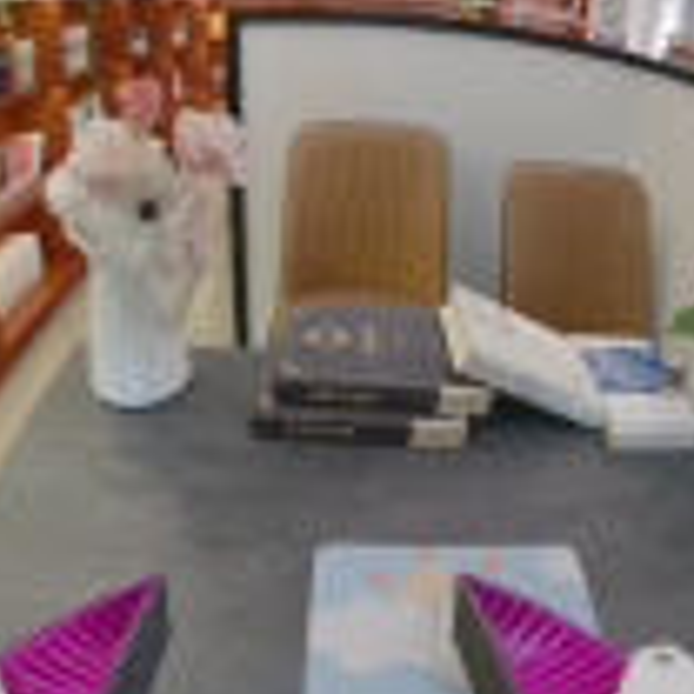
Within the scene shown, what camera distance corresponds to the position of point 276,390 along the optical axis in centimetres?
62.6

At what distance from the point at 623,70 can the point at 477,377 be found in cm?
125.8

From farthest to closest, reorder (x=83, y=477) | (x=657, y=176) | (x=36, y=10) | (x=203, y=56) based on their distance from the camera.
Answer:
1. (x=203, y=56)
2. (x=36, y=10)
3. (x=657, y=176)
4. (x=83, y=477)

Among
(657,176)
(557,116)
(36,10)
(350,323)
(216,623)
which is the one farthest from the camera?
(36,10)

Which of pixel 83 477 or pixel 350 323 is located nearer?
pixel 83 477

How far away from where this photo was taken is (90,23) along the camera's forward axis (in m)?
2.455

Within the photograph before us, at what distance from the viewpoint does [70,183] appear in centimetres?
48.6

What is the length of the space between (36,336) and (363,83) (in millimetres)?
1653

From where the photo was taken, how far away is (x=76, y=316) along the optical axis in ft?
7.595

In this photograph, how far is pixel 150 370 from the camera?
25.74 inches

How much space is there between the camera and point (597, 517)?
0.553 metres

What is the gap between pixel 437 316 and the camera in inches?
29.37

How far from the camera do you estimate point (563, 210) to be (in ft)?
3.939

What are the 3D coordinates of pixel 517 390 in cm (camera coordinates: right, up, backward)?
(19.1, -4.8, -63.5)

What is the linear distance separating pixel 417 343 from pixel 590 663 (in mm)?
596

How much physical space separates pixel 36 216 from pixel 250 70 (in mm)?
1553

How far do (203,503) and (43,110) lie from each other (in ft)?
7.646

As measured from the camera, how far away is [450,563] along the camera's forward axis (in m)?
0.503

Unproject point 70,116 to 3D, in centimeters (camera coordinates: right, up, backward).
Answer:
(-130.7, 112.0, -242.2)

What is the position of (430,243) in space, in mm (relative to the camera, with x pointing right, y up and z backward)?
(212, 260, -1447)

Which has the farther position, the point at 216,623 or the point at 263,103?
the point at 263,103

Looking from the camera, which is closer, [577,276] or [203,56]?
[577,276]

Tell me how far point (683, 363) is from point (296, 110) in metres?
1.200
